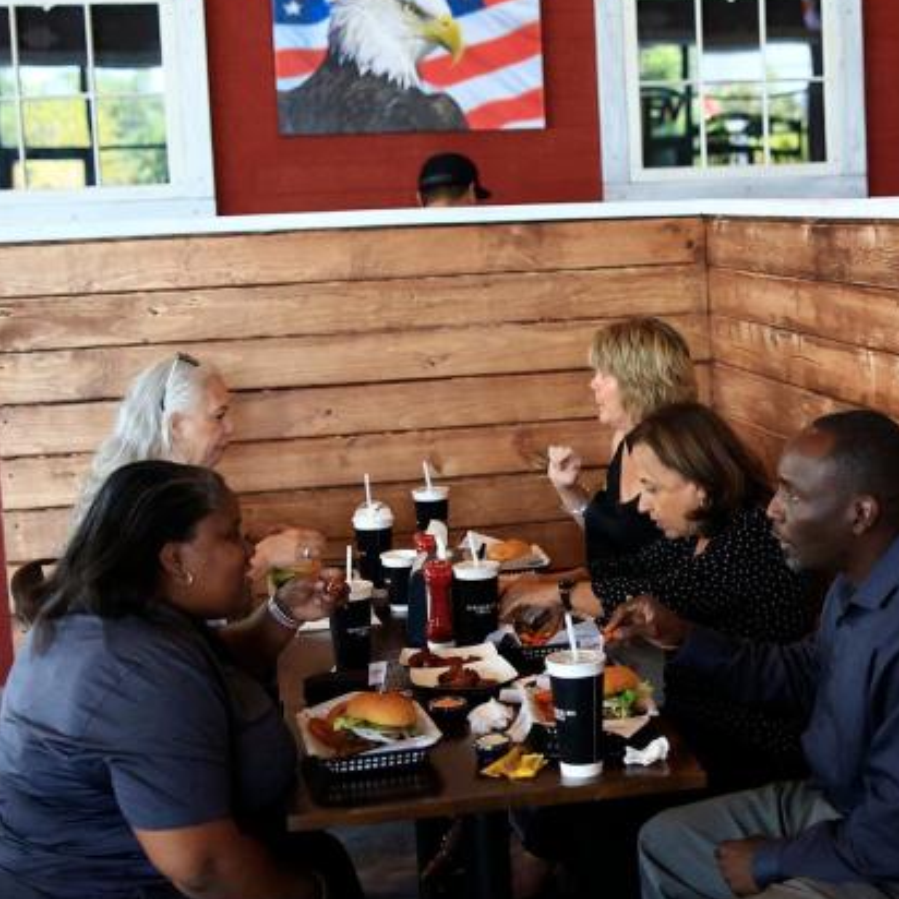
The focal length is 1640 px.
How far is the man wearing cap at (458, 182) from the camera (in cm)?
625.4
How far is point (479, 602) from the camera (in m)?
3.576
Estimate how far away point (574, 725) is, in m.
2.744
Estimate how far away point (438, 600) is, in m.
3.547
